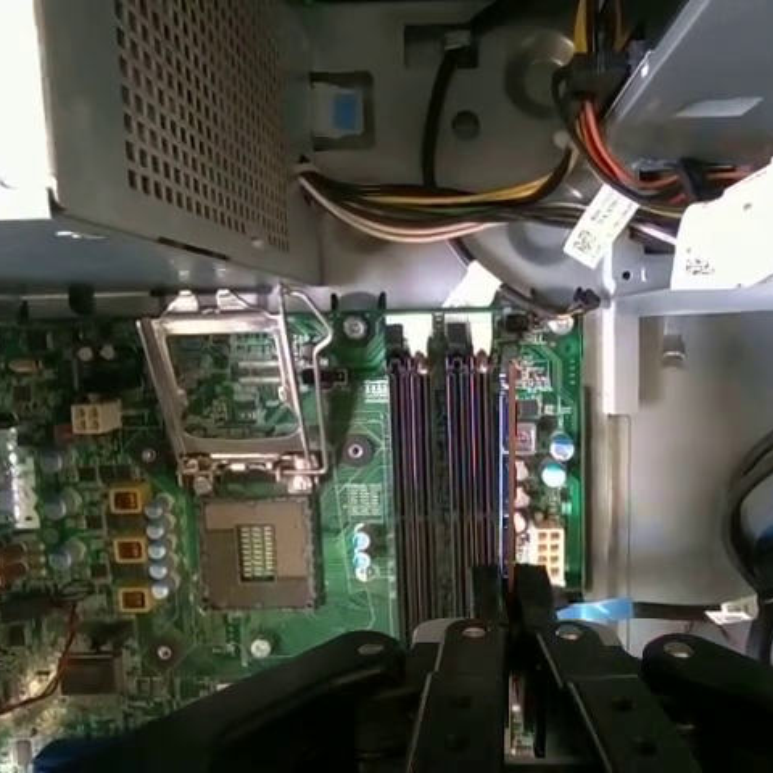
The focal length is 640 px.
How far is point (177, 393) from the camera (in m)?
0.212
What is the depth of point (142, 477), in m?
0.229
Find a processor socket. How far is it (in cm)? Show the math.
Location: (256, 549)
Endpoints: (203, 553), (313, 553)
Apparent span = 313 - 203 = 110 px
True span ≈ 4.0 cm
Depth = focal length × true span / apparent span = 640 × 4.0 / 110 = 23.3 cm
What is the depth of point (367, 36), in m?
0.221
